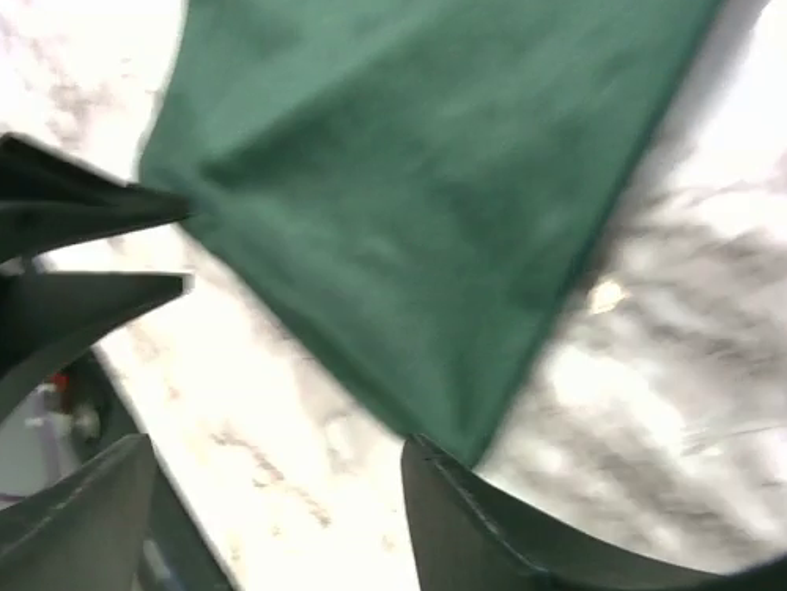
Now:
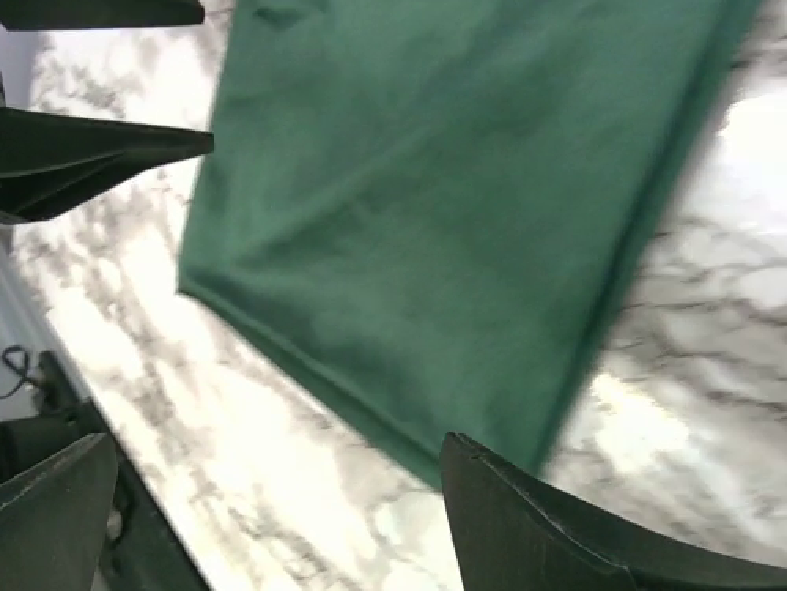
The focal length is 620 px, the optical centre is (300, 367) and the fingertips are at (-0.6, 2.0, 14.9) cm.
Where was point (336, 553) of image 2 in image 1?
[291, 465]
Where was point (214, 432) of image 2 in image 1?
[180, 339]
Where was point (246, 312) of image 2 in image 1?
[214, 226]
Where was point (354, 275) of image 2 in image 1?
[330, 200]
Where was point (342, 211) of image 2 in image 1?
[321, 121]
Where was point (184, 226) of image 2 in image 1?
[151, 119]
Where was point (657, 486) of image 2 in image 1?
[597, 418]
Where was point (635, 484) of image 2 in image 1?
[575, 415]
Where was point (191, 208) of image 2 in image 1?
[159, 100]
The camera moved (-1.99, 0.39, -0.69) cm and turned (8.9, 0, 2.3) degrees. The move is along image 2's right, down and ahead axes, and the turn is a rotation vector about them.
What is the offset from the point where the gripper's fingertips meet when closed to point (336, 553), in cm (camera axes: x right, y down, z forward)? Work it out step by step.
Same point in image 1: (291, 465)
Lens distortion: small
Without the rotation = (291, 465) rotated by (-8.9, 0, -2.3) degrees = (297, 567)
Disparity in x = 297 - 336 = -39 px
Pixels from centre = 297 - 300 = -3 px
Depth = (focal length * move right - pixels from centre * move ahead) / disparity = (620 * (-1.99) - (-3) * (-0.69)) / (-39) = (-1233.8 - 2.07) / (-39) = -1235.87 / (-39) = 31.7 cm
Right of the camera = (x - centre x) * depth / focal length = (336 - 300) * 31.7 / 620 = 1.8 cm
Down from the camera = (y - centre y) * depth / focal length = (553 - 367) * 31.7 / 620 = 9.5 cm
Offset = (right, down, depth) - fingertips = (1.8, 9.5, 31.7) - (-0.6, 2.0, 14.9) = (2.4, 7.5, 16.8) cm
Between the fingers? no
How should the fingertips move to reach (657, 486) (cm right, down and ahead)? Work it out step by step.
Same point in image 1: (597, 418)
Lens distortion: small
Without the rotation = (597, 418) rotated by (-8.9, 0, -2.3) degrees = (608, 505)
Disparity in x = 608 - 657 = -49 px
Pixels from centre = 608 - 300 = 308 px
Depth = (focal length * move right - pixels from centre * move ahead) / disparity = (620 * (-1.99) - 308 * (-0.69)) / (-49) = (-1233.8 - (-212.52)) / (-49) = -1021.28 / (-49) = 20.8 cm
Right of the camera = (x - centre x) * depth / focal length = (657 - 300) * 20.8 / 620 = 12.0 cm
Down from the camera = (y - centre y) * depth / focal length = (486 - 367) * 20.8 / 620 = 4.0 cm
Offset = (right, down, depth) - fingertips = (12.0, 4.0, 20.8) - (-0.6, 2.0, 14.9) = (12.6, 2.0, 5.9) cm
Between the fingers? no
